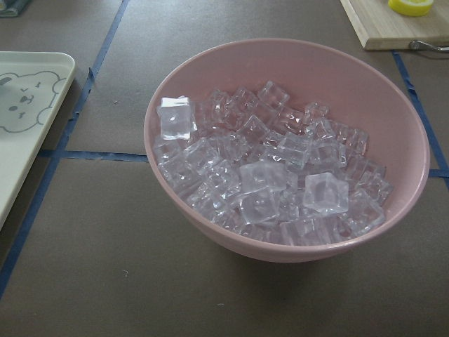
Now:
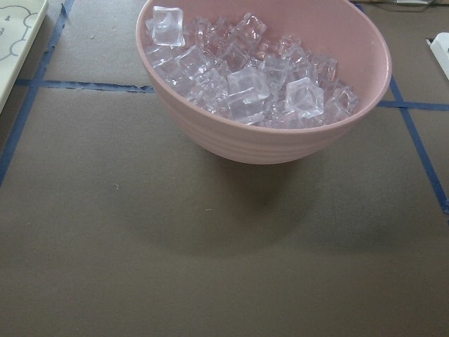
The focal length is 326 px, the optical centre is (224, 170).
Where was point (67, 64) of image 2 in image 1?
[89, 133]
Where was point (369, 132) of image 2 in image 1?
hidden
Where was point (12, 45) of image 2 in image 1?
[39, 113]
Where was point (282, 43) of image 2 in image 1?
[307, 112]
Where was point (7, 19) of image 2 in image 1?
[37, 85]
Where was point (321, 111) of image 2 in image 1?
[346, 209]
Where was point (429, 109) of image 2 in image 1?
out of view
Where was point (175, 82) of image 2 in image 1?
[182, 177]
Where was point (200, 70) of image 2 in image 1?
[210, 163]
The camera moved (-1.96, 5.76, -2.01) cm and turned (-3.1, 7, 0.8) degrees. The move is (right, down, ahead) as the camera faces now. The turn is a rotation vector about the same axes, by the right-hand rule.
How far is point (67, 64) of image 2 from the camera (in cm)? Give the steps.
Same point in image 1: (89, 133)
Lens distortion: small
Corrected for the turn = (89, 133) rotated by (3.1, -7, -0.8) degrees = (38, 114)
Disparity in y = 114 - 64 = 50 px
Pixels from centre = 114 - 170 = -56 px
Depth = (focal length * move down - pixels from centre * move ahead) / disparity = (326 * 5.76 - (-56) * (-2.01)) / 50 = (1877.76 - 112.56) / 50 = 1765.2 / 50 = 35.3 cm
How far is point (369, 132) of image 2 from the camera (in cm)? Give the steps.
Same point in image 1: hidden, so can't triangulate
Depth ~ 34.5 cm
